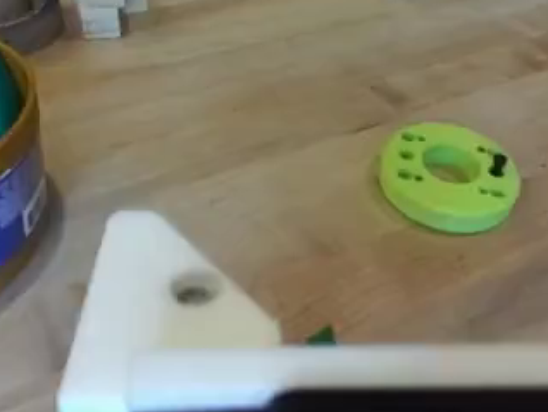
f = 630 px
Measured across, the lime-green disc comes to 8.7 centimetres.
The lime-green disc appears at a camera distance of 42.3 centimetres.
